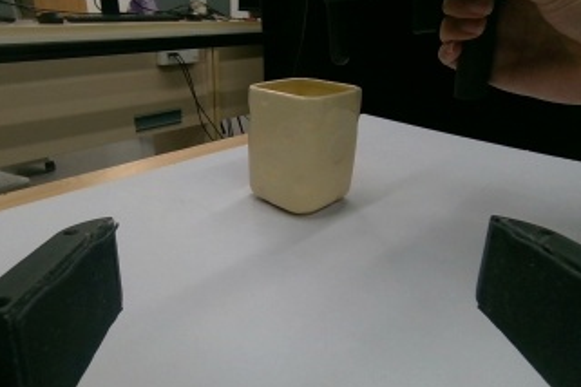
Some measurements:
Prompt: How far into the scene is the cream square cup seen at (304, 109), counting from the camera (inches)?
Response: 12.4 inches

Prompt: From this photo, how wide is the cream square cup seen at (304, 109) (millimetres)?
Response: 99 millimetres

